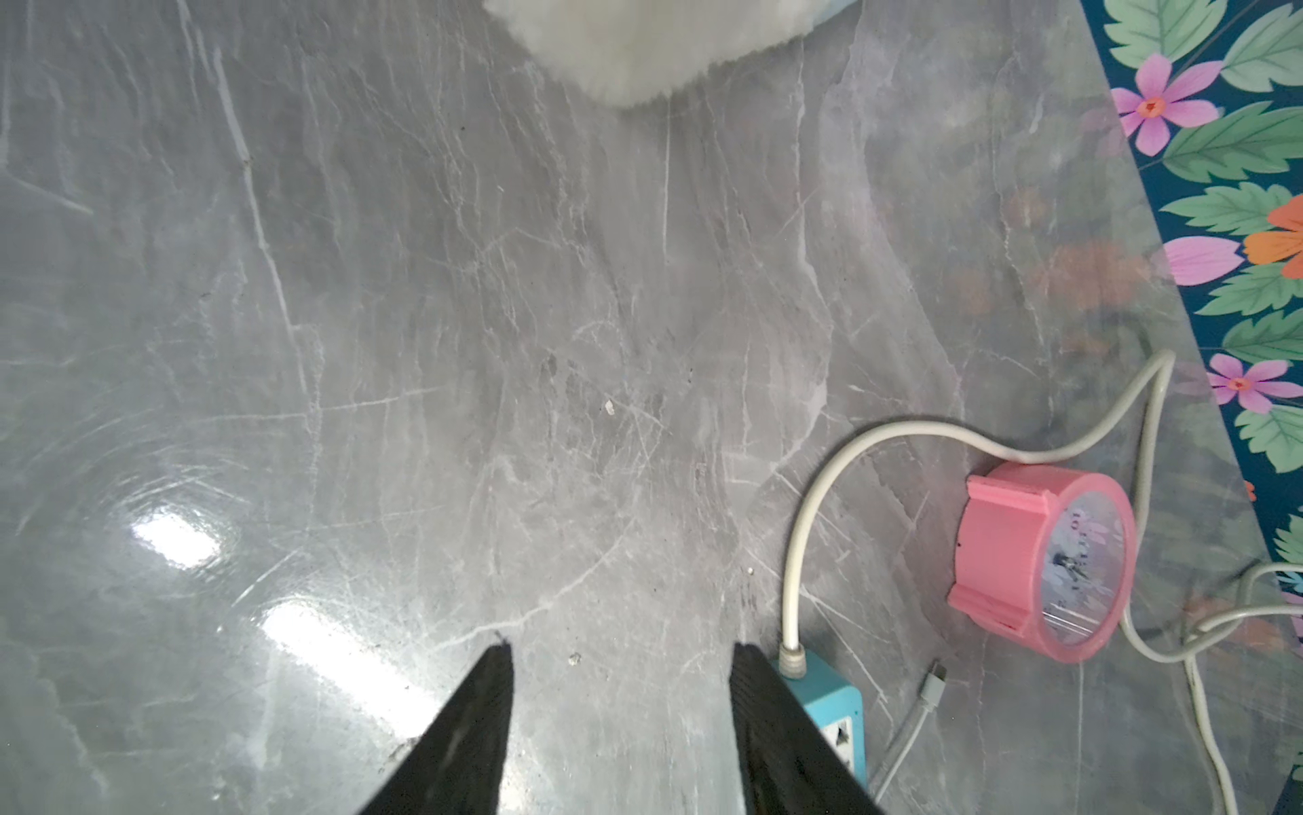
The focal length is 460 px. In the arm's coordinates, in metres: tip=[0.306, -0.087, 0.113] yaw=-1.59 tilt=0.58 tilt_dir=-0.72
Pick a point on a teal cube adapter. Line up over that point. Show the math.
Teal cube adapter: pixel (835, 717)
Where the gripper would land: (536, 532)
Gap right in the image ~ 0.021 m
Gap up in the image ~ 0.005 m (measured in the arm's xy plane; from this camera angle, the point appears below the landing spot)
Image right, in the arm's axes = (cos(yaw), sin(yaw)) = (cos(-1.59), sin(-1.59)) = (-0.019, -1.000)
Image up, in the arm's axes = (-sin(yaw), cos(yaw)) = (1.000, -0.019)
Move = gap right * image right + gap up * image up = 0.021 * (-0.019, -1.000) + 0.005 * (1.000, -0.019) = (0.005, -0.021) m
Target = tip + move = (0.306, -0.087) + (0.005, -0.021) = (0.311, -0.108) m
Distance to move = sqrt(0.005**2 + (-0.021)**2) = 0.022 m
Lined up already (within 0.02 m)? 0.022 >= 0.02, so no
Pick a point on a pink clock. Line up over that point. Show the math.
Pink clock: pixel (1047, 528)
Where the gripper would land: (536, 532)
Gap right in the image ~ 0.265 m
Gap up in the image ~ -0.017 m
Image right, in the arm's axes = (cos(yaw), sin(yaw)) = (cos(-1.59), sin(-1.59)) = (-0.019, -1.000)
Image up, in the arm's axes = (-sin(yaw), cos(yaw)) = (1.000, -0.019)
Move = gap right * image right + gap up * image up = 0.265 * (-0.019, -1.000) + (-0.017) * (1.000, -0.019) = (-0.022, -0.265) m
Target = tip + move = (0.306, -0.087) + (-0.022, -0.265) = (0.284, -0.352) m
Distance to move = sqrt((-0.022)**2 + (-0.265)**2) = 0.266 m
Lined up already (within 0.02 m)? 0.266 >= 0.02, so no
